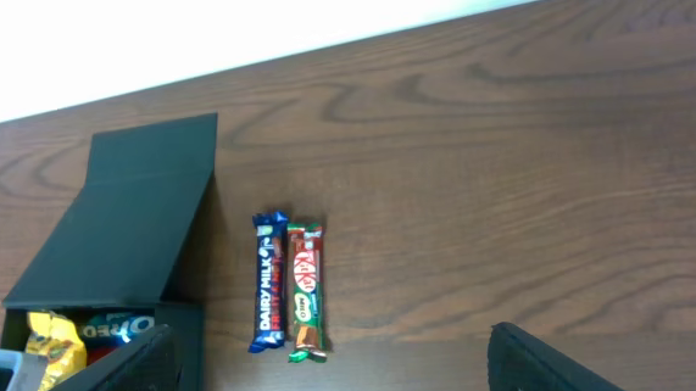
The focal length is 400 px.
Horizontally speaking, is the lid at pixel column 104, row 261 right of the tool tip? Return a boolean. false
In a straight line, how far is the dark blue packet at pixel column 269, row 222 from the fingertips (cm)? 34.2
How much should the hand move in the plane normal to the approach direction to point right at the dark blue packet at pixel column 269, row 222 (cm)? 6.4 left / 12.0 down
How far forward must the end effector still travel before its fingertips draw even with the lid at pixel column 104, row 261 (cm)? 29.4
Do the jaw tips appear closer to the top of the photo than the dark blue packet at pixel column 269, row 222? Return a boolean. false
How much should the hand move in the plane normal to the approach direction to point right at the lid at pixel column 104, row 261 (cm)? 24.5 left / 15.8 down
